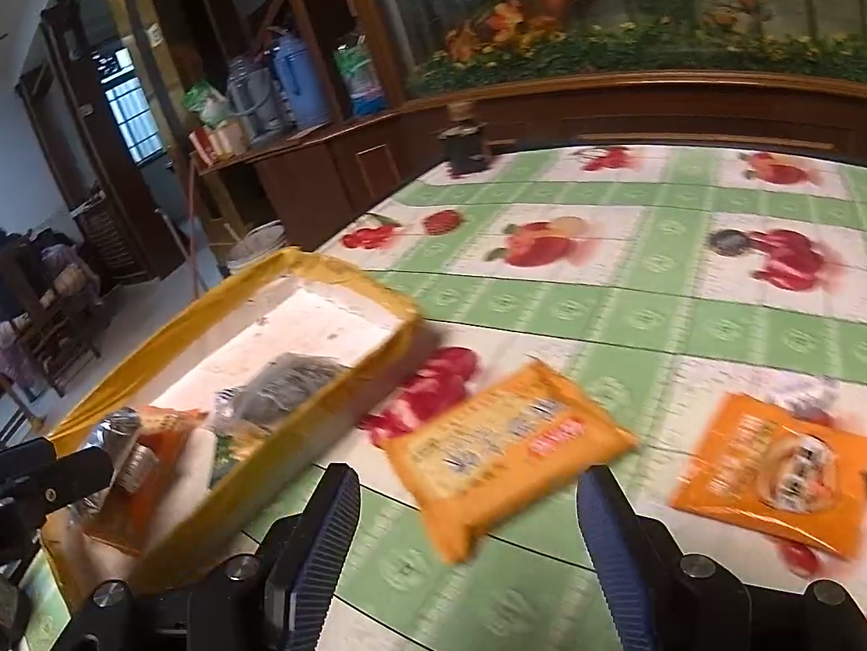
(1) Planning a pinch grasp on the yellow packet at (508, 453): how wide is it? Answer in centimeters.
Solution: About 9.6 centimetres
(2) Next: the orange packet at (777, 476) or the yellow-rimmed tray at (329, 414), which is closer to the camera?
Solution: The orange packet
